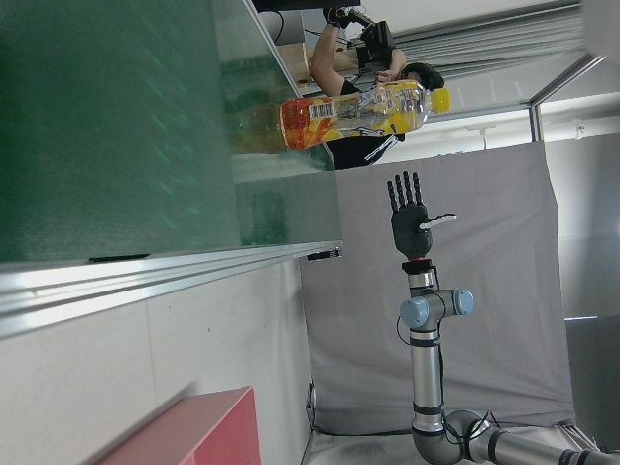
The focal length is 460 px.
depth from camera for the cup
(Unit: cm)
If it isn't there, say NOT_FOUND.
NOT_FOUND
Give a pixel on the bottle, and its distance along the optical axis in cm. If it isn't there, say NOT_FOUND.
(x=354, y=115), 60.8 cm
